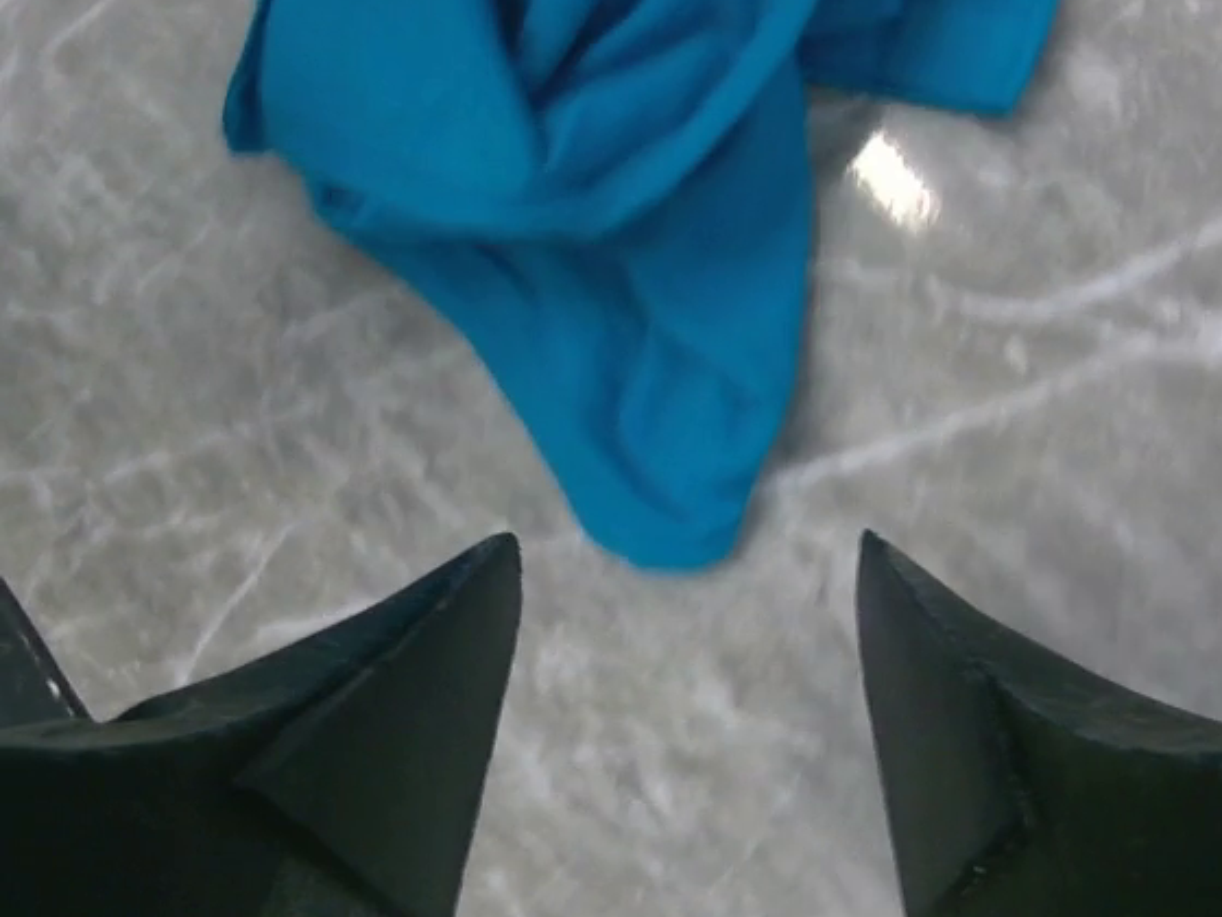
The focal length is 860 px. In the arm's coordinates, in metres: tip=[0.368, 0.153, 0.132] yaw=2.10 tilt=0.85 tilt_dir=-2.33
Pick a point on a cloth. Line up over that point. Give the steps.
Cloth: at (550, 121)
Going straight down, the gripper lands at: (818, 483)
Error right in the picture ≈ -0.049 m
Error up in the picture ≈ 0.090 m
Picture right, in the arm's axes = (cos(yaw), sin(yaw)) = (cos(2.10), sin(2.10)) = (-0.505, 0.863)
Picture up, in the arm's axes = (-sin(yaw), cos(yaw)) = (-0.863, -0.505)
Move = error right × picture right + error up × picture up = -0.049 × (-0.505, 0.863) + 0.090 × (-0.863, -0.505) = (-0.053, -0.088) m
Goal = tip + move = (0.368, 0.153) + (-0.053, -0.088) = (0.315, 0.065) m
Distance to move = √((-0.053)² + (-0.088)²) = 0.103 m
Lined up before moving (within 0.02 m)? 0.103 ≥ 0.02, so no
